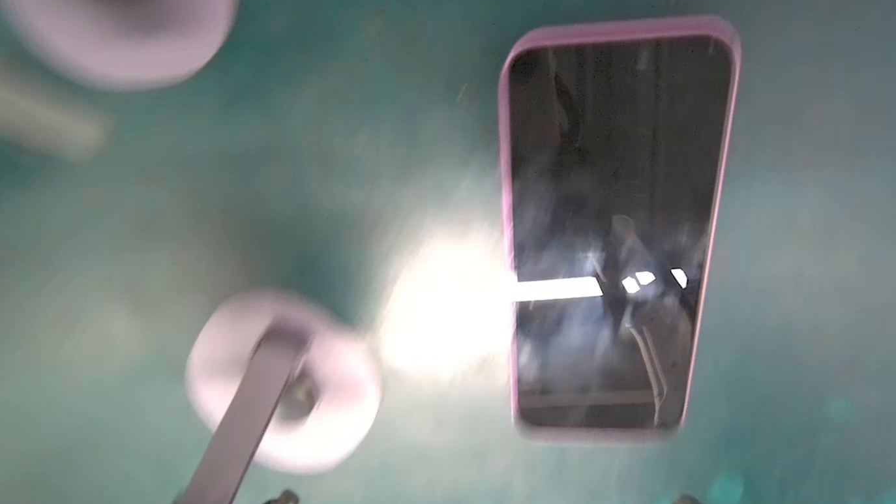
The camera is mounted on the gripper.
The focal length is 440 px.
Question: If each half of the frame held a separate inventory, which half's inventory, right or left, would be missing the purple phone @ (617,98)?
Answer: left

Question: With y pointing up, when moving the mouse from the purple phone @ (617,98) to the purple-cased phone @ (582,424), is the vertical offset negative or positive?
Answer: negative

